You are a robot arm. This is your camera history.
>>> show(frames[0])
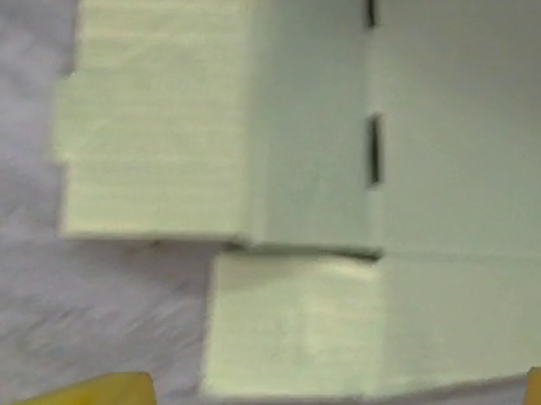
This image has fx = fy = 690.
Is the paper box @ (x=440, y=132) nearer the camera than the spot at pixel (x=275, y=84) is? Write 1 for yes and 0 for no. 0
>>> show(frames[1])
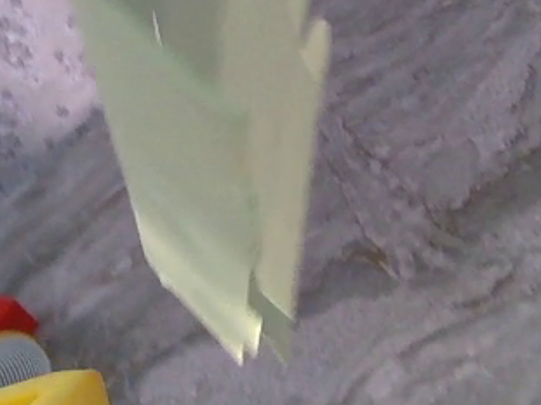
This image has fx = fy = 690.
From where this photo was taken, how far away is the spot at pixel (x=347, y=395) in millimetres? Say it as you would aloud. Three hundred sixty-one millimetres
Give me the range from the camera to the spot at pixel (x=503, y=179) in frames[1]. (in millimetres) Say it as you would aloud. Four hundred seventeen millimetres
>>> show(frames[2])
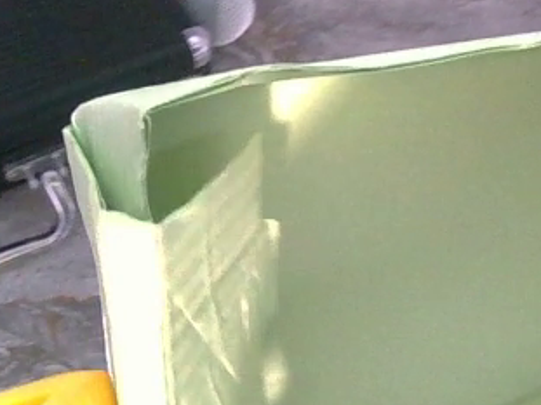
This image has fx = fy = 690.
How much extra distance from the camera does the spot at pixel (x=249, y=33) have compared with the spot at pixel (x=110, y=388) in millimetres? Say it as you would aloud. Three hundred forty-seven millimetres
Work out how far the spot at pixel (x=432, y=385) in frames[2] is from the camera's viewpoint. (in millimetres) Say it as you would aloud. One hundred seventy-eight millimetres
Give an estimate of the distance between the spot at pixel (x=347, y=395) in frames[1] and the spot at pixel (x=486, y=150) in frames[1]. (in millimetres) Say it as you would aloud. One hundred eighty-seven millimetres
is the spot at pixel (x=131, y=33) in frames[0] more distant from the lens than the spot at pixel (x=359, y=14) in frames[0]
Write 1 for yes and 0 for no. 0
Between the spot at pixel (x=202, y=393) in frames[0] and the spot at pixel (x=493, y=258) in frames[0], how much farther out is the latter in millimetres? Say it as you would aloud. Forty-six millimetres
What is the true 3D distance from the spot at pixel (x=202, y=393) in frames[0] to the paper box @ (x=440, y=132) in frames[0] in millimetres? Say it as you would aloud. One hundred one millimetres
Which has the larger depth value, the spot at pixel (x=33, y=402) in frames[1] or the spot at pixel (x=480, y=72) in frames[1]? The spot at pixel (x=480, y=72) in frames[1]
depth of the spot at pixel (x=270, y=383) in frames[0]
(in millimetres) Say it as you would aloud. One hundred seventy-six millimetres
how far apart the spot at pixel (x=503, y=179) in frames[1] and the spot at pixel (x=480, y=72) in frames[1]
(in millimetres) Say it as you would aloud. One hundred seventeen millimetres
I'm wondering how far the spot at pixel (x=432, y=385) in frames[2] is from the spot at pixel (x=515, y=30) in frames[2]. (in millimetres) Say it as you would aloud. Three hundred fifty-nine millimetres
